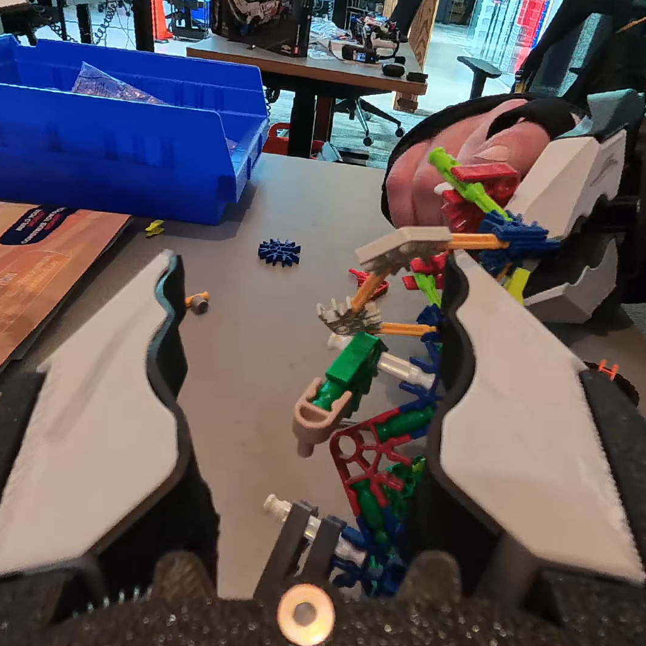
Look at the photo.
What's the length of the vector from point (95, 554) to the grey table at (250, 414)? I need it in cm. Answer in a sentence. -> That's roughly 20.7 centimeters.
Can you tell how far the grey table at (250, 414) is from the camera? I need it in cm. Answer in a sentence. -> It's 26.7 centimeters away.
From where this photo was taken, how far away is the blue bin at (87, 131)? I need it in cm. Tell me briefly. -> Somewhere near 37.9 centimeters.
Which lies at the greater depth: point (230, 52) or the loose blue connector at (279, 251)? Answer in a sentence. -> Point (230, 52) is the more distant one.
